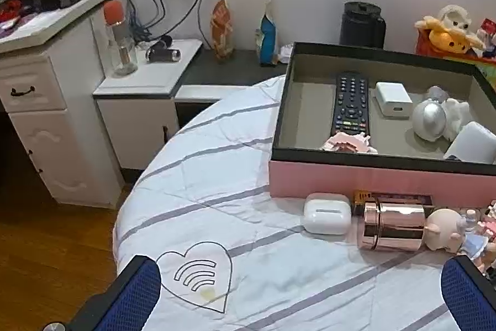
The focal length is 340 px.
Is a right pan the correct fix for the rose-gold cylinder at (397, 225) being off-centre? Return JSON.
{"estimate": "yes"}
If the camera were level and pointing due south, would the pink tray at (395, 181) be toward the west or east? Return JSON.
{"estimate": "west"}
